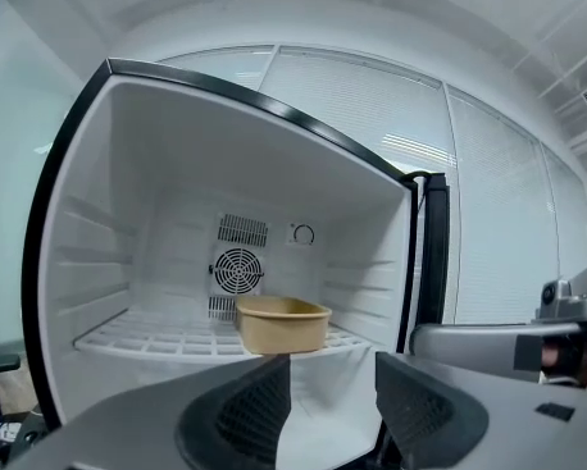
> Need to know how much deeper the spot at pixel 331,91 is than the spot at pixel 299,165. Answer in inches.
approximately 26.3 in
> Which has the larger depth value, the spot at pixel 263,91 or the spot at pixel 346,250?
the spot at pixel 263,91
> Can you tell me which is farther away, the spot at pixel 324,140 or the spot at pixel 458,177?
the spot at pixel 458,177
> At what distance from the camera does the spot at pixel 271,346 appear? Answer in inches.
approximately 7.3 in
